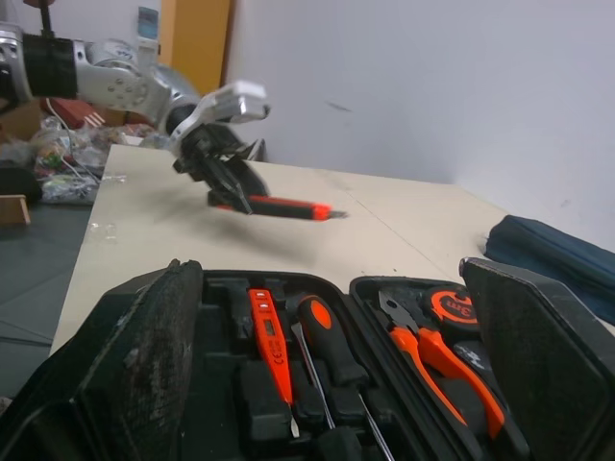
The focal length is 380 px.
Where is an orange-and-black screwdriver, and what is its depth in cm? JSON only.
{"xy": [270, 335], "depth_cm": 25.3}
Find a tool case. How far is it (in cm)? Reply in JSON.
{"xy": [160, 376], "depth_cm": 6.9}
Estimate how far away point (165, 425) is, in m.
0.069
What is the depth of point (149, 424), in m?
0.063
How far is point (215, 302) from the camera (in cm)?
28.9
